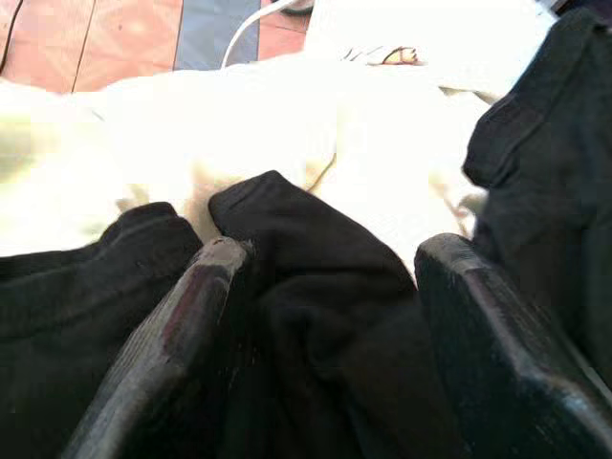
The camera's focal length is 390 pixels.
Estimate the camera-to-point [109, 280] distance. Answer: about 101 mm
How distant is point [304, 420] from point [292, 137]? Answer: about 111 mm
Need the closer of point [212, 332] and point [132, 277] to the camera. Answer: point [212, 332]
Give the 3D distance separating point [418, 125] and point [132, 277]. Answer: about 144 mm
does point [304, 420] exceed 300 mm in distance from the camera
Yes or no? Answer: no
